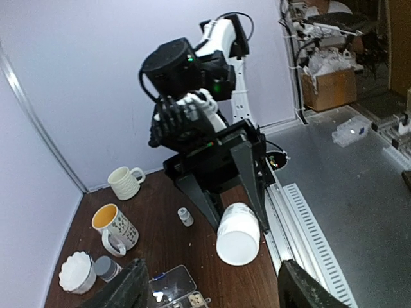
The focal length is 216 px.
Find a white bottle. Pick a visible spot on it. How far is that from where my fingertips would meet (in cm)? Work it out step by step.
Where the fingertips would meet: at (214, 272), depth ≈ 9.3 cm
White bottle: at (238, 234), depth ≈ 13.4 cm
Ahead = object depth - fingertip depth = 13.4 - 9.3 = 4.1 cm
Right of the fingertips ≈ 1.6 cm
Down from the fingertips ≈ -0.5 cm
Distance = sqrt(ahead^2 + right^2 + down^2) = sqrt(4.1^2 + 1.6^2 + (-0.5)^2) = 4.4 cm
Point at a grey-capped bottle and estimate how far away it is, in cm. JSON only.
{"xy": [106, 267], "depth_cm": 39.3}
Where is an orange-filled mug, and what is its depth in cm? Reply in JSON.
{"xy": [113, 226], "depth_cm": 49.3}
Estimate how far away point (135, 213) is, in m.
0.670
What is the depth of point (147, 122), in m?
0.777
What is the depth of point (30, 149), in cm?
64.9
